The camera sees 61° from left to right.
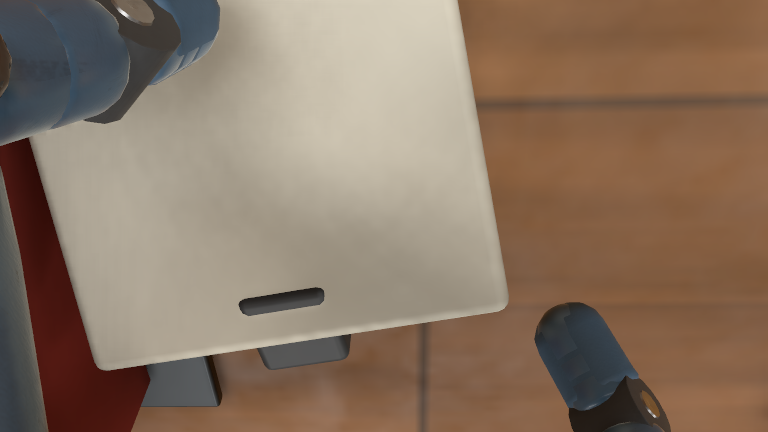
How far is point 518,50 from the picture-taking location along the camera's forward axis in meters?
0.222

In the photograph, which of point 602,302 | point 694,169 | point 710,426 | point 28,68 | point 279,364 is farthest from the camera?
point 710,426

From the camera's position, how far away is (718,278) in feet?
0.921

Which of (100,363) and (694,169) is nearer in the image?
(100,363)

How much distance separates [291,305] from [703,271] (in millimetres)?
185

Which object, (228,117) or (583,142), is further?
(583,142)

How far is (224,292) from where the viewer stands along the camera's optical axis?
0.193m

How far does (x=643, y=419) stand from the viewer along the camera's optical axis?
6.75 inches

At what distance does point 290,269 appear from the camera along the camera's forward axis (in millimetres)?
189

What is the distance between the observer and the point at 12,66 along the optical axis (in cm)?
8.6

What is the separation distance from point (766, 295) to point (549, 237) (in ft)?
0.341

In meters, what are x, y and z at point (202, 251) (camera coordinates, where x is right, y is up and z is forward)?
(-0.053, -0.010, 0.191)

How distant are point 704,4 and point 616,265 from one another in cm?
11.1

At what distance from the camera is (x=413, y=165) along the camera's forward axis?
0.179m

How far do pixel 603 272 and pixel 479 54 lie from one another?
0.378 feet

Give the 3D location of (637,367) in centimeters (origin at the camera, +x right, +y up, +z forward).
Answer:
(12.2, -7.3, 31.5)

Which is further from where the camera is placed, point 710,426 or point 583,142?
point 710,426

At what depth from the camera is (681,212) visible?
26.1cm

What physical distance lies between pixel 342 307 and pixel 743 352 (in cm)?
21.9

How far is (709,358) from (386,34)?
23.6 cm

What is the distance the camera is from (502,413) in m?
0.337

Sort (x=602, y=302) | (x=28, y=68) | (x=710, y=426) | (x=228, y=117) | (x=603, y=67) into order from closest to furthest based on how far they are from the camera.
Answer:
(x=28, y=68)
(x=228, y=117)
(x=603, y=67)
(x=602, y=302)
(x=710, y=426)

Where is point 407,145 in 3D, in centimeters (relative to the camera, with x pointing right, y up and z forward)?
(0.6, 1.9, 17.9)
